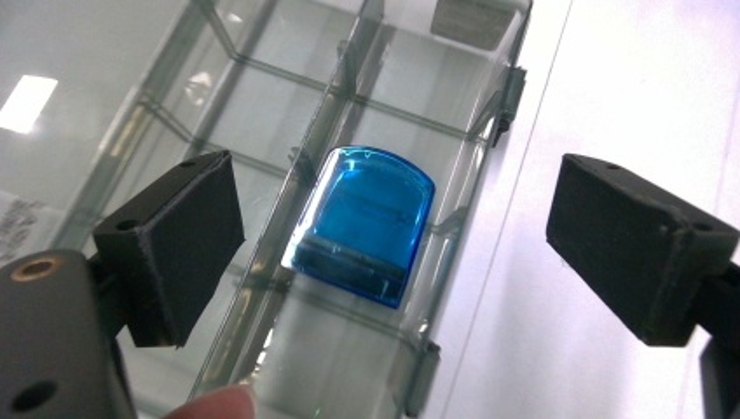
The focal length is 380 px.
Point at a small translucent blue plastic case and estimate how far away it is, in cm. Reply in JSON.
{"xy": [355, 238], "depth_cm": 15.5}
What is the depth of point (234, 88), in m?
0.19
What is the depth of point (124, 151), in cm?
17.5
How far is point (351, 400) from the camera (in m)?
0.16
